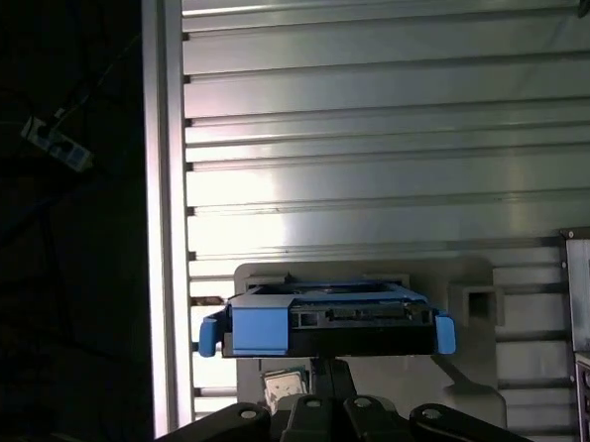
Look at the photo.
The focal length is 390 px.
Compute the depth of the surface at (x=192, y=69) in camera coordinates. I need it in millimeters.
353 mm

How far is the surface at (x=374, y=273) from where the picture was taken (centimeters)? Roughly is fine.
33 cm

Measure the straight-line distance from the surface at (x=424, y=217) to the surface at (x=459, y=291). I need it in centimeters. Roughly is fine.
7 cm

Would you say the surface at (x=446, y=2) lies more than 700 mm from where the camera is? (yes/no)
no

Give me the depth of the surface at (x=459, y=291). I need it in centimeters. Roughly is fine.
29 cm

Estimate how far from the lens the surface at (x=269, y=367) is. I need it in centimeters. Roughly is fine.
32 cm

